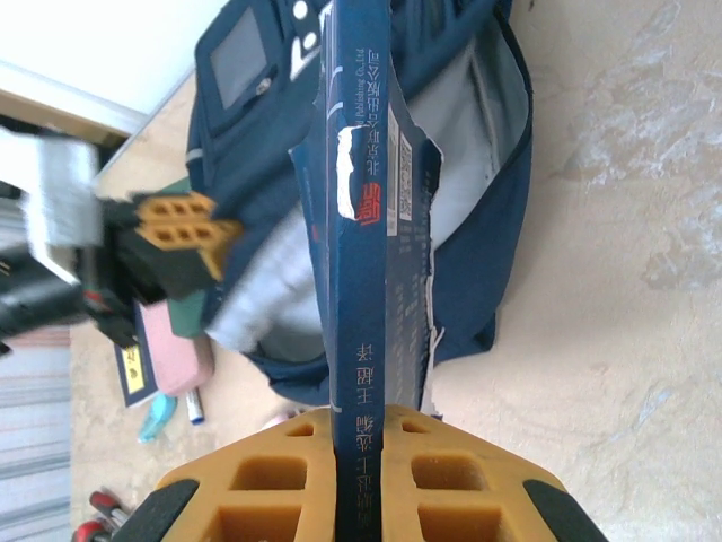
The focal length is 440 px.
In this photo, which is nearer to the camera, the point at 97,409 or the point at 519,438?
the point at 519,438

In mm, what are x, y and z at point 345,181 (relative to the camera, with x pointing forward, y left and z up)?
(67, 3, 13)

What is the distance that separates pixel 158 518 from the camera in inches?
2.18

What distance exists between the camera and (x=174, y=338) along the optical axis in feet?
1.687

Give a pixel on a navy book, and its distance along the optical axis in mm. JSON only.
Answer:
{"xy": [359, 215], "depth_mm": 68}

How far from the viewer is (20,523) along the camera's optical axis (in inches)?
28.58

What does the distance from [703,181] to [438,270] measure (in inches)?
6.14

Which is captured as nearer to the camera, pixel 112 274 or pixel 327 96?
pixel 327 96

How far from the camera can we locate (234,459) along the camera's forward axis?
7.0 cm

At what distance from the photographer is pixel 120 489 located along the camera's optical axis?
0.639 meters

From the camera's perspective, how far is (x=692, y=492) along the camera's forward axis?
0.232 meters

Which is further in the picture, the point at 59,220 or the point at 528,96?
the point at 528,96

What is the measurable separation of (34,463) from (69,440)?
0.059m

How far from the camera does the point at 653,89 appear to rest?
0.266 meters

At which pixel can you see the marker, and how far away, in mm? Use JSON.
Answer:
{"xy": [193, 407], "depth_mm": 520}

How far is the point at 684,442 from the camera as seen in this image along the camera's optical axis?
237mm

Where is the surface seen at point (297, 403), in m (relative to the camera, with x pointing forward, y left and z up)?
(0.426, 0.064, -0.129)

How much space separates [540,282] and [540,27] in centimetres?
18.5

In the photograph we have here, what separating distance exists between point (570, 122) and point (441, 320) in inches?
6.28
